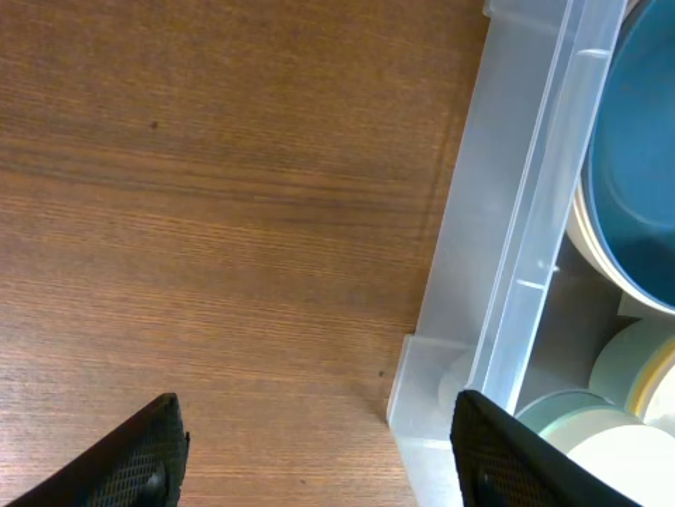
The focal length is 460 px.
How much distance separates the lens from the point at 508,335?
0.180 metres

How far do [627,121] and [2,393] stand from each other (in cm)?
41.0

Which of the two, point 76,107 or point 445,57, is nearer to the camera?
point 76,107

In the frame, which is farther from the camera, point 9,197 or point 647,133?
point 647,133

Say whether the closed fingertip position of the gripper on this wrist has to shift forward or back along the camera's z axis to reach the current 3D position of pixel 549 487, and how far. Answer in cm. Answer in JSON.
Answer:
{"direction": "back", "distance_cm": 3.6}

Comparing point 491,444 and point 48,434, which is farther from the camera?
point 48,434

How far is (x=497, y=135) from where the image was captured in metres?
0.294

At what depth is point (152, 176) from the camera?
0.262 metres

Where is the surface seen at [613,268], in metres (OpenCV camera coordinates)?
(0.151, 0.008, 0.254)

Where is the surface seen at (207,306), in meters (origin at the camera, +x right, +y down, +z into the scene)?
(-0.080, 0.032, 0.278)

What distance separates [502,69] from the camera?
0.289 meters

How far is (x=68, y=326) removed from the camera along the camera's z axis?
0.265 meters

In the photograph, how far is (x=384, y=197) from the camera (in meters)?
0.288

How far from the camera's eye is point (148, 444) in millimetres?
74

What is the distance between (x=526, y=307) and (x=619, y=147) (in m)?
0.167

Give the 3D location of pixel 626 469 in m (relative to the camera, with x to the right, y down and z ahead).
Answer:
(0.126, 0.095, 0.202)

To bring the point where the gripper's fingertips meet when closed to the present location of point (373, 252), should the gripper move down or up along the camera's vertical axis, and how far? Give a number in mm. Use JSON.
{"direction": "up", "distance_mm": 34}

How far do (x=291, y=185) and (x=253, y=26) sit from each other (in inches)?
3.65

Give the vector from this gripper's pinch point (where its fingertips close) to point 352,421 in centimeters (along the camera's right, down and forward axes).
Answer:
(1.3, 7.9, 21.2)

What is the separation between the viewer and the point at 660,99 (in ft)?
0.913

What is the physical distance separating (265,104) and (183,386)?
7.07 inches

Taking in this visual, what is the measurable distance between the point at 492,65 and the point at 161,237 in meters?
0.230

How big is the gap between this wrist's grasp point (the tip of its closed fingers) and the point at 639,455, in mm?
181

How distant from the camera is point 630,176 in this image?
286 millimetres

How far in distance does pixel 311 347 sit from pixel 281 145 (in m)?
0.127

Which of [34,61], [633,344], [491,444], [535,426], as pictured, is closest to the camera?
[491,444]

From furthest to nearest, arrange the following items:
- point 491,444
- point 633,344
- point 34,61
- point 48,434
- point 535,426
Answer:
1. point 633,344
2. point 48,434
3. point 34,61
4. point 535,426
5. point 491,444
